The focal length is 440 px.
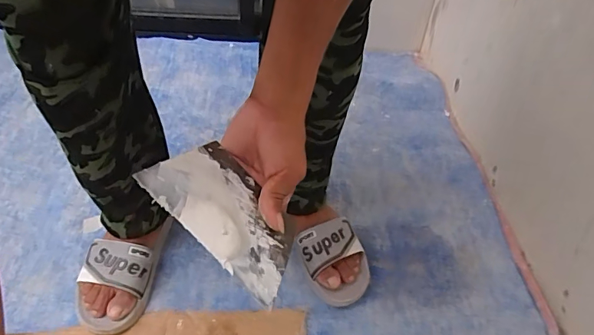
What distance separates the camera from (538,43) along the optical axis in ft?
2.641

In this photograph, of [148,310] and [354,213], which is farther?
[354,213]

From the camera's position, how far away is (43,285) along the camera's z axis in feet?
2.381

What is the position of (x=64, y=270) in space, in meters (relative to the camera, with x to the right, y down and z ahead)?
(-0.395, 0.176, 0.750)

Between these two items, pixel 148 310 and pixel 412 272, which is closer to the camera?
pixel 148 310

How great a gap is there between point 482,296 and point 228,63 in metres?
0.921

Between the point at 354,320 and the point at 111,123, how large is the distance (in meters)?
0.465

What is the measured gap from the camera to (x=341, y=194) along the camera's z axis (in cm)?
93.2

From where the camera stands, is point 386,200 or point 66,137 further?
point 386,200

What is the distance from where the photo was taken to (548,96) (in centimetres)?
77.6

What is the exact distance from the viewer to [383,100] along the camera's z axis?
123.0 cm

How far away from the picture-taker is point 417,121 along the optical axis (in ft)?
3.836

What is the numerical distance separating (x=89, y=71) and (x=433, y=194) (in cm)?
71.0

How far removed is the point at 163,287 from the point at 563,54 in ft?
2.533

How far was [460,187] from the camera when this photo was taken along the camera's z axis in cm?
97.4

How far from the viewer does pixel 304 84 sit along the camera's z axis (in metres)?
0.414

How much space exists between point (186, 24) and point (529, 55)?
106.4 centimetres

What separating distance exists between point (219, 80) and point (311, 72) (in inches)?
34.65

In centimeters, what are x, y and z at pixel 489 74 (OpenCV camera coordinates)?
(43.4, -20.9, 99.4)

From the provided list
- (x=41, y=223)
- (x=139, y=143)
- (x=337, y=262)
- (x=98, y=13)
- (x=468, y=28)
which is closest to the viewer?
(x=98, y=13)

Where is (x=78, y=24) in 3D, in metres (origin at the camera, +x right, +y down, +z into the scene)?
(-0.227, -0.148, 0.459)

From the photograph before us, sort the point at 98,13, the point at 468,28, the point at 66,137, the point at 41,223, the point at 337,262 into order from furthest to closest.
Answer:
the point at 468,28 > the point at 41,223 > the point at 337,262 > the point at 66,137 > the point at 98,13

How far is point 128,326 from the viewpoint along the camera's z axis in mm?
678
